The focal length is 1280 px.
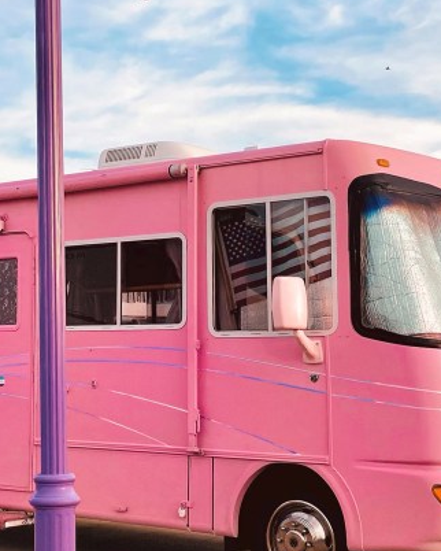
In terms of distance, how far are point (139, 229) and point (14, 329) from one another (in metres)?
1.41

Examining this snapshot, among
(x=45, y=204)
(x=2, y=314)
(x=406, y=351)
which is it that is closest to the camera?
(x=45, y=204)

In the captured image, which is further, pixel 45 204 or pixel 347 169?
pixel 347 169

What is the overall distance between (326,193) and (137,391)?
2.02 m

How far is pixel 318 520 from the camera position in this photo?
815 cm

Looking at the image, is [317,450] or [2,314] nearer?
[317,450]

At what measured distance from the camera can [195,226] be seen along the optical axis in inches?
344

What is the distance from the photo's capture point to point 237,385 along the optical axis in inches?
335

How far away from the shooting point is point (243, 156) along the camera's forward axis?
28.0 ft

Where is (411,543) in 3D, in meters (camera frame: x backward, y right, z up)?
(-7.72, 1.09, -1.53)

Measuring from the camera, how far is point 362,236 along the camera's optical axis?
7963 millimetres

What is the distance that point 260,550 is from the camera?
27.8ft

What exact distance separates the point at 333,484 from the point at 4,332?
305cm

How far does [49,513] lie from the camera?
4.70 metres

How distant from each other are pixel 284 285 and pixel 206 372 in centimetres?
116

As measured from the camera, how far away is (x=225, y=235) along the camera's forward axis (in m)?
8.62

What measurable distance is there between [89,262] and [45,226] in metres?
4.53

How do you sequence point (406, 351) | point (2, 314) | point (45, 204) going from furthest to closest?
point (2, 314), point (406, 351), point (45, 204)

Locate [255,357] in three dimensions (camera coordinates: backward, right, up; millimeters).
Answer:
(-8426, 220, -520)

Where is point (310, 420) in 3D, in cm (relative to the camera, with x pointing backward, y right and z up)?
(-814, 55, -88)

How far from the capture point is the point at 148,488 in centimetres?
890

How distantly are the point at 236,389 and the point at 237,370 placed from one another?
0.12 m
